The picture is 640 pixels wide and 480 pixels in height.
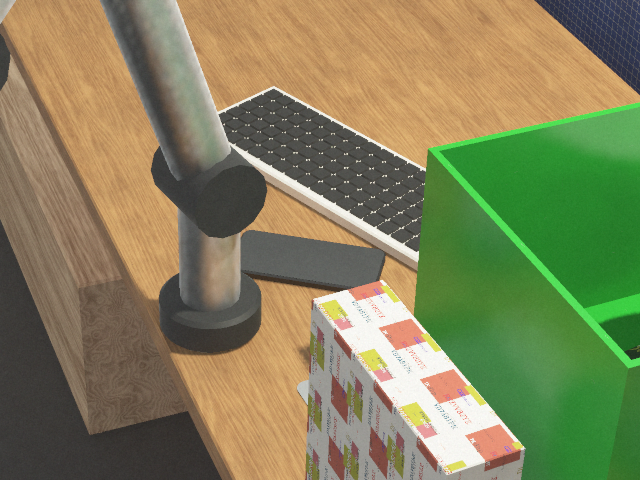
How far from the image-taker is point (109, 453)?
97.68 inches

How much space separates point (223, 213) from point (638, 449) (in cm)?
41.0

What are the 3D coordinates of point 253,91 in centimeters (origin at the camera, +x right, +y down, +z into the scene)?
(-7.7, -17.2, 176.8)

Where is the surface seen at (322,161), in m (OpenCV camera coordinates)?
(0.003, -0.083, 1.620)

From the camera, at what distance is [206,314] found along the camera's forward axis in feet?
4.51

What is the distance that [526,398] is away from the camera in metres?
1.20

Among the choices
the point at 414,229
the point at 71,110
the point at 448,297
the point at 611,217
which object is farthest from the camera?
the point at 71,110

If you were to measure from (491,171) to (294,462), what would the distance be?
0.973ft

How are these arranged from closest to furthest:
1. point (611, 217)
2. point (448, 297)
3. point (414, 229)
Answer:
point (448, 297)
point (611, 217)
point (414, 229)

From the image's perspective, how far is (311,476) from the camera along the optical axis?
1.07 meters

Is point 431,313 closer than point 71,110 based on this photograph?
Yes

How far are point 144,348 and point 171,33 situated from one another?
131.2 centimetres

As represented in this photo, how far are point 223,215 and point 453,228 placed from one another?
0.20 m

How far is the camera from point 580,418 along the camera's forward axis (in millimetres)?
1124

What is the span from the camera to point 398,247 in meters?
1.50

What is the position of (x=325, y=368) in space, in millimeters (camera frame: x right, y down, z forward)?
(4, 84, 995)

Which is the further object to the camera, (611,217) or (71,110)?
(71,110)

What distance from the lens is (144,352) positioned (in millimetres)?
2454

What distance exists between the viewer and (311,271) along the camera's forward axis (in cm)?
147.7

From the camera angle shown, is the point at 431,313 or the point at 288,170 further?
the point at 288,170

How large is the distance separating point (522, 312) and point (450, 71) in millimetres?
696

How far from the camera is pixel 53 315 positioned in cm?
261.2

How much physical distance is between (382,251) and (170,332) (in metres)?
0.24
